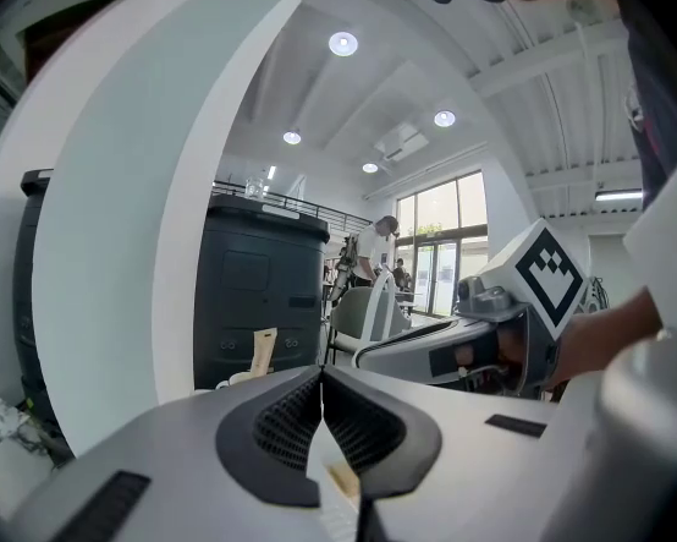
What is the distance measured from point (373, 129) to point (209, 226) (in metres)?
5.94

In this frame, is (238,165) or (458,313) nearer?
(458,313)

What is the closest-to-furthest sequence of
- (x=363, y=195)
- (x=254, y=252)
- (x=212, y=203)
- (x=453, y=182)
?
(x=212, y=203) < (x=254, y=252) < (x=453, y=182) < (x=363, y=195)

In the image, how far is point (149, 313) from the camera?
14.2 centimetres

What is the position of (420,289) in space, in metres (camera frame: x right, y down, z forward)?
(2.711, 0.591, 5.857)

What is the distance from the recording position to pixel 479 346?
116 millimetres

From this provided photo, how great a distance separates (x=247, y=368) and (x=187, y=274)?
0.43 metres

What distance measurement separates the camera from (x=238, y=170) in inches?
199.86

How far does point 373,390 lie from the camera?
0.07 m

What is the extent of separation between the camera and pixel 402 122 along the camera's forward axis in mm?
4115

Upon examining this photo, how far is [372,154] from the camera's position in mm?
5650

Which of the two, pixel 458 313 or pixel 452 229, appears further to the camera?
pixel 452 229

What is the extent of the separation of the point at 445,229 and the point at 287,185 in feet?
17.22

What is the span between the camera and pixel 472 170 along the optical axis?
4.26 meters

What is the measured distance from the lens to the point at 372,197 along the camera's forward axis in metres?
6.94

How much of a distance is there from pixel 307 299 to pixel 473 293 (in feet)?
1.97

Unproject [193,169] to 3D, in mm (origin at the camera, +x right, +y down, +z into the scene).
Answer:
(-208, -152, 205)

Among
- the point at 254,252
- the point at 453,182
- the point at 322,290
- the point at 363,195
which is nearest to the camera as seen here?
the point at 254,252

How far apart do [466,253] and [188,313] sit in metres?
5.91

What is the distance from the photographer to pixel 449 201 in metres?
5.13

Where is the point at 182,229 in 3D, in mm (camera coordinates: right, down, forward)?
(-229, -64, 217)

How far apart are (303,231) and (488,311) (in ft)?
2.08
